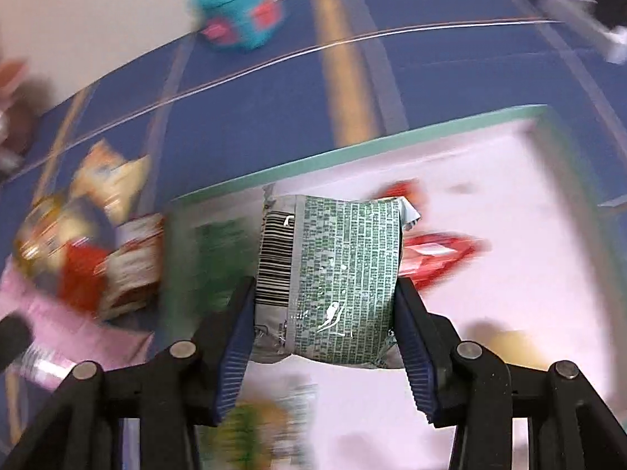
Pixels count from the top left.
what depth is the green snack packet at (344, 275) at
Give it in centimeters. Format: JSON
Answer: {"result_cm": 11.4}
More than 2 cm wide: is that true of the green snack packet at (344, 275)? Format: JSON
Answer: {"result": true}
